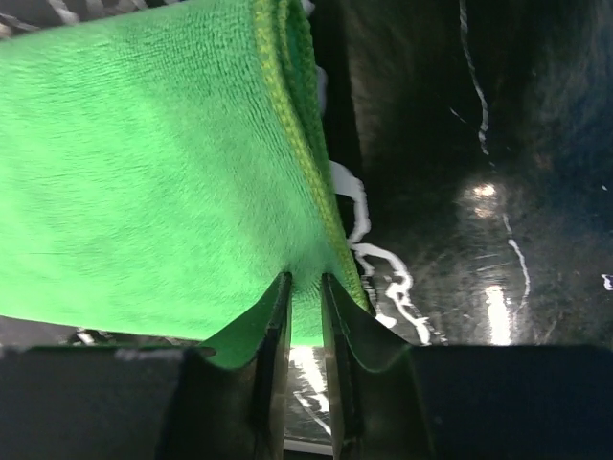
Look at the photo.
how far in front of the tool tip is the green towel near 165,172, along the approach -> Close to 2.6 cm.
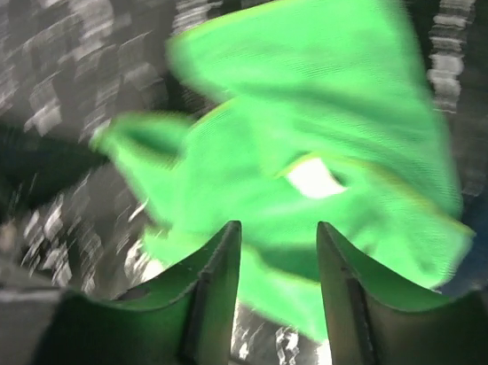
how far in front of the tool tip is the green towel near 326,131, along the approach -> Close to 10.4 cm.
